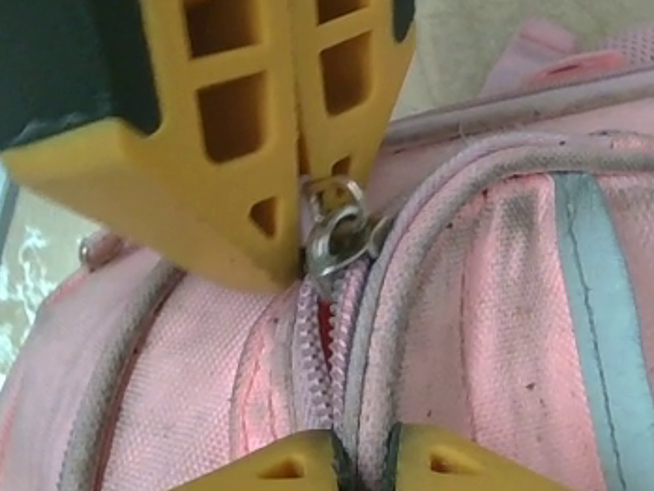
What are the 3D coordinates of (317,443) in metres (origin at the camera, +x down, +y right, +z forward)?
(0.023, -0.001, 0.087)

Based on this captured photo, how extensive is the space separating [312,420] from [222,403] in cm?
2.2

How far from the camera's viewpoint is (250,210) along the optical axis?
97mm

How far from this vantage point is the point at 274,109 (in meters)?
0.091

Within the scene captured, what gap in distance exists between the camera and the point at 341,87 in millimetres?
110

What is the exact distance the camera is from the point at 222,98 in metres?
0.089

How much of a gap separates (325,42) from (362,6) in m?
0.010

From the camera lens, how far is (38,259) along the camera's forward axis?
0.284 meters

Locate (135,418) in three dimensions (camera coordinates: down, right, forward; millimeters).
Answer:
(30, -33, 132)

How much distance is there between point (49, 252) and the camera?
0.285m

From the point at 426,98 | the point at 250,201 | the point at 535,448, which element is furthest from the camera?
the point at 426,98

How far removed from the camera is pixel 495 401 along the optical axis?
4.78 inches

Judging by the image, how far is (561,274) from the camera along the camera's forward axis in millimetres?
125

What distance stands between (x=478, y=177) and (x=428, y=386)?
3.7 cm

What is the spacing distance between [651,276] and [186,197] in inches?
3.34

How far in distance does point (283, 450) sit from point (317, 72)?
49 millimetres

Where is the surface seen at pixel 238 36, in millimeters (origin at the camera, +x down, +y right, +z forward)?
(-25, -10, 86)

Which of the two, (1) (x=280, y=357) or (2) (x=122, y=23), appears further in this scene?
(1) (x=280, y=357)

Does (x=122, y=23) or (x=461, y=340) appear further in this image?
(x=461, y=340)

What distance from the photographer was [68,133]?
79 millimetres

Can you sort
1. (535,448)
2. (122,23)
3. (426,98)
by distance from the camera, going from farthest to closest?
(426,98)
(535,448)
(122,23)
